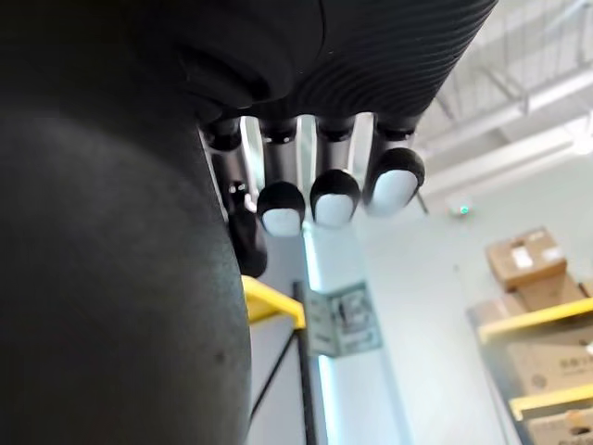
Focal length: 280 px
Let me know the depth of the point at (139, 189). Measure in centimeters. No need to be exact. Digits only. 5
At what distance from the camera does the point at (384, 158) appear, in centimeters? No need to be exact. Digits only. 10
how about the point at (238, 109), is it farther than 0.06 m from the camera Yes.
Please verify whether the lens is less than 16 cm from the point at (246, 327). Yes.
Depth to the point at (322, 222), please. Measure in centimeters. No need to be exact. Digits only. 13
